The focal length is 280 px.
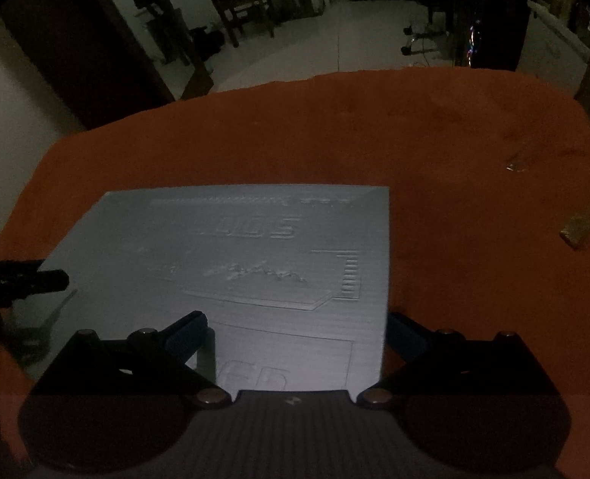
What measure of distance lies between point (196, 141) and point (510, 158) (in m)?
0.575

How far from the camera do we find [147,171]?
1.761ft

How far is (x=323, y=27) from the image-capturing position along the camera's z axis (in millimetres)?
1731

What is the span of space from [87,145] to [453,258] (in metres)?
1.081

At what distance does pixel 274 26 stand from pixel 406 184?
2437 mm

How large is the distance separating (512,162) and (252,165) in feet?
1.398

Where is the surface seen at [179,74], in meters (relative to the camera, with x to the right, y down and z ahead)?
(-0.785, -1.130, 1.575)

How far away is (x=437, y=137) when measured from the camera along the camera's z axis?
38.8cm

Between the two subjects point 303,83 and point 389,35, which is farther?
point 389,35

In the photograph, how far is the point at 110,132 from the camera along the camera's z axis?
72.5 cm

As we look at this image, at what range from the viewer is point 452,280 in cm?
29.4

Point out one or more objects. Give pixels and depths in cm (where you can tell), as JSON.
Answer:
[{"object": "small brownish scrap", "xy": [579, 229]}, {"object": "orange tablecloth", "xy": [449, 144], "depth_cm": 37.7}]

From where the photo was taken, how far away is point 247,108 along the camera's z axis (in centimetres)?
54.0

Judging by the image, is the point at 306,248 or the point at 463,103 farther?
the point at 463,103

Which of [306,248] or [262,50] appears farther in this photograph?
[262,50]

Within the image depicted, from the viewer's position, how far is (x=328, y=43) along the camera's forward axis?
1571 mm

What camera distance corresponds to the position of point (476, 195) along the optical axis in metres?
0.330

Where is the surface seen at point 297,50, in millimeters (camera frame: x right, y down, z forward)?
(6, -1287, 1612)
